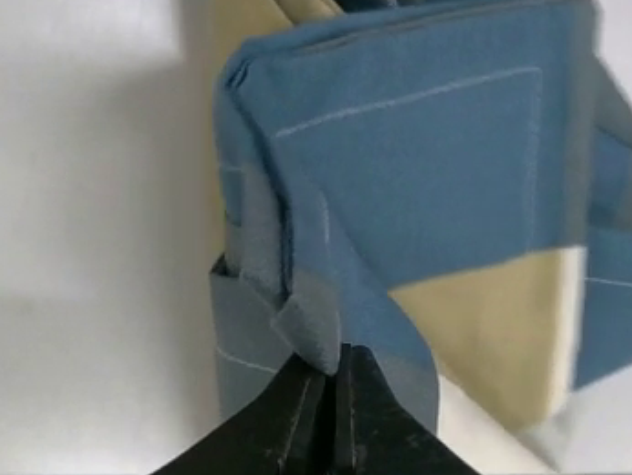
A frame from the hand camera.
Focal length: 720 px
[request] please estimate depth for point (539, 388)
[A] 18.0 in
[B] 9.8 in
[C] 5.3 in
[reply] [B]
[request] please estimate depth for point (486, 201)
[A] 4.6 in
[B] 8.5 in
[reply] [B]
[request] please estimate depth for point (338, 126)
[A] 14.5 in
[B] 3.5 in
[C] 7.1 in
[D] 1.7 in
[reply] [C]
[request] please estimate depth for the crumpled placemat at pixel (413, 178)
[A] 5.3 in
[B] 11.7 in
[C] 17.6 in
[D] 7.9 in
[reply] [D]
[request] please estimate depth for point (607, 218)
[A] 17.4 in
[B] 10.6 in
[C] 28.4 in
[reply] [B]
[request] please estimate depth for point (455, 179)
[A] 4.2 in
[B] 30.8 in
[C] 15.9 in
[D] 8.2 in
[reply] [D]
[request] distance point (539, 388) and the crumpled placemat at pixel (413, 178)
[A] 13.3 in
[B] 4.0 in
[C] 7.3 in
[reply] [B]
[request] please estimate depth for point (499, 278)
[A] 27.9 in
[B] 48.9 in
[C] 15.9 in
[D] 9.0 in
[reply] [D]
